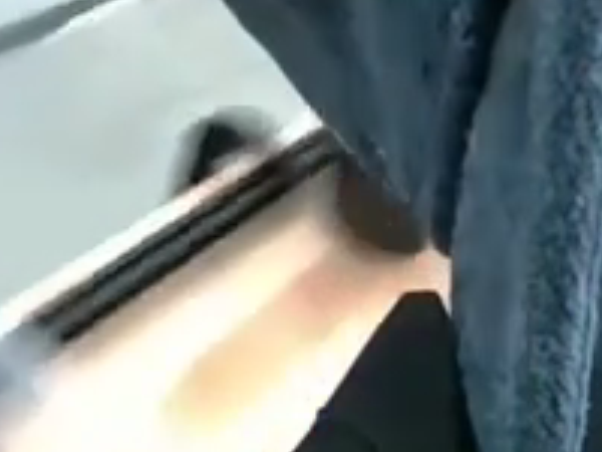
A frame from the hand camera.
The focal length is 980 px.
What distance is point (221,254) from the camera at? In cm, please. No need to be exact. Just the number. 63
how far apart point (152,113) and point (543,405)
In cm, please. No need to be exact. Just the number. 210
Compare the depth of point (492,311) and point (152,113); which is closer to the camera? point (492,311)
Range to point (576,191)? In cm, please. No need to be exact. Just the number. 7
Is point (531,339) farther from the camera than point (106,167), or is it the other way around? point (106,167)
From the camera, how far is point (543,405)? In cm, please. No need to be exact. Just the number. 8
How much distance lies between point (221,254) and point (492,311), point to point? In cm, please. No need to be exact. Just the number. 56
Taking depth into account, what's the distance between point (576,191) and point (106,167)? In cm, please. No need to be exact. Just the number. 196
